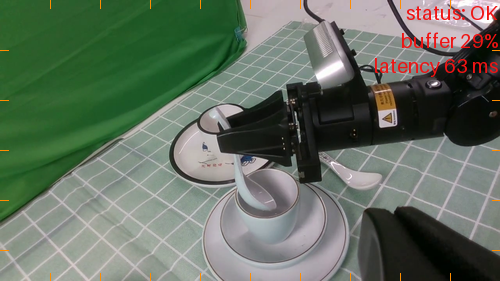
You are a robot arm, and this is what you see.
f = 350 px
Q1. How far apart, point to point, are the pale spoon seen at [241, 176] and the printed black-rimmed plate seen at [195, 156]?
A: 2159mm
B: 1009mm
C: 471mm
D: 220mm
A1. D

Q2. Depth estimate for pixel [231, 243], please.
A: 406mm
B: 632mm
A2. A

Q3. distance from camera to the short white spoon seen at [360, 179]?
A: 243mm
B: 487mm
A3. B

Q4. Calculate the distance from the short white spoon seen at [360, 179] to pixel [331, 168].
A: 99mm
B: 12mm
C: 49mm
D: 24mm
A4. C

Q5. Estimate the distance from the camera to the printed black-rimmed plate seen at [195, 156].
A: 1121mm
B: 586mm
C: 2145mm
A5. B

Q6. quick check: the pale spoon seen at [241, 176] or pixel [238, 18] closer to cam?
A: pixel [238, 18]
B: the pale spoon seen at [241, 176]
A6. B

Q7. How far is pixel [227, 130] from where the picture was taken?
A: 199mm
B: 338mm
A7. B

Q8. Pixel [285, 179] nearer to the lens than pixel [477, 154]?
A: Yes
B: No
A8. A

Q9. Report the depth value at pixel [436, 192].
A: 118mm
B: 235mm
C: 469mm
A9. C

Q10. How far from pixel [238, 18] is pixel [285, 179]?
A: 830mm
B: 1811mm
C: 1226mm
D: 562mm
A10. D

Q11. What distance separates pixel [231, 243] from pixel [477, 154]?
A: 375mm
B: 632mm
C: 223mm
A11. A

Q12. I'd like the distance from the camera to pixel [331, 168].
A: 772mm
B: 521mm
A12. B

